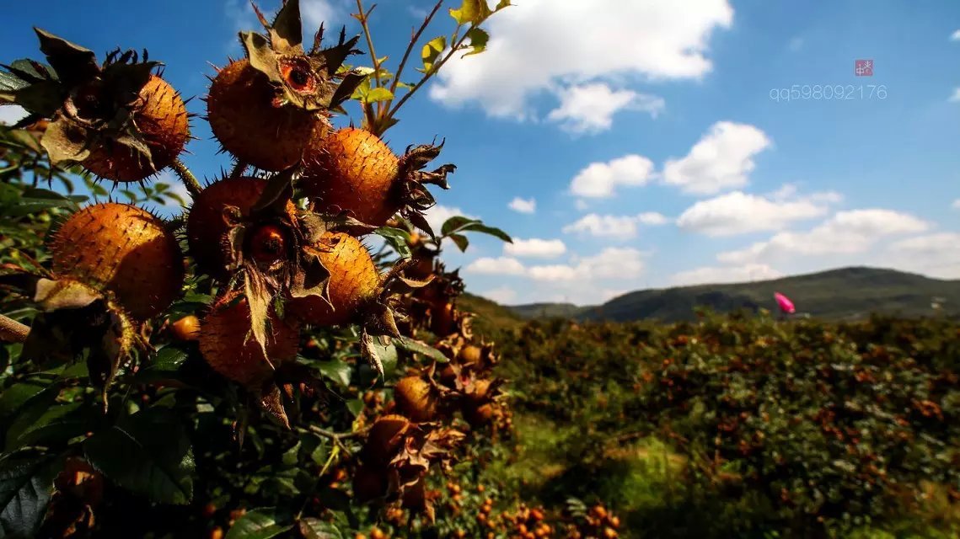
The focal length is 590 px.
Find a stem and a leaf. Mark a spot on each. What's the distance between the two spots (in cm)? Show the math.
Stem: pixel (429, 74), depth: about 15.7 cm
Leaf: pixel (146, 456), depth: about 11.0 cm
Offset across the image: about 9.9 cm
Depth offset = 15.7 - 11.0 = 4.7 cm
Straight-line distance = sqrt(offset across the image^2 + depth offset^2) = sqrt(9.9^2 + 4.7^2) = 11.0 cm
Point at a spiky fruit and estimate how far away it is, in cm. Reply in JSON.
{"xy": [366, 175], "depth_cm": 10.5}
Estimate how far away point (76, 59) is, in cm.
8.3
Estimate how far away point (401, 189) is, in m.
0.113
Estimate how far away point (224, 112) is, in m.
0.091
